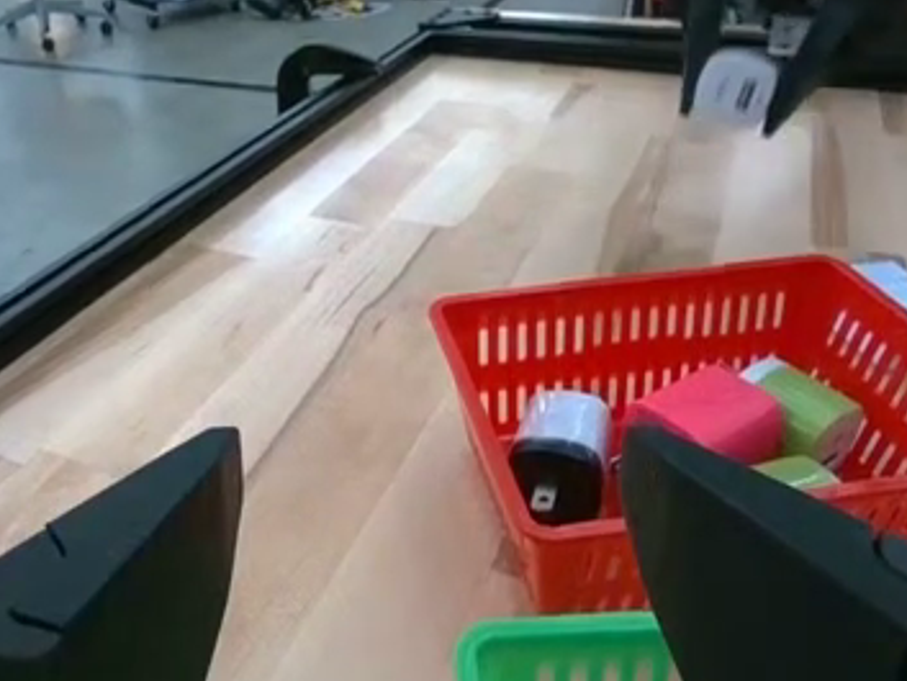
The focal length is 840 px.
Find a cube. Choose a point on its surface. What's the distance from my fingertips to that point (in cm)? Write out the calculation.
Where the fingertips would meet: pixel (438, 456), depth ≈ 11.0 cm
Cube: pixel (733, 91), depth ≈ 34.3 cm
Ahead = object depth - fingertip depth = 34.3 - 11.0 = 23.3 cm
Right of the fingertips ≈ 14.4 cm
Down from the fingertips ≈ -11.0 cm
Distance = sqrt(ahead^2 + right^2 + down^2) = sqrt(23.3^2 + 14.4^2 + (-11.0)^2) = 29.5 cm
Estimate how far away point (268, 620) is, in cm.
25.1
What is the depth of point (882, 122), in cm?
57.3
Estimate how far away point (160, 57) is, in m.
3.652
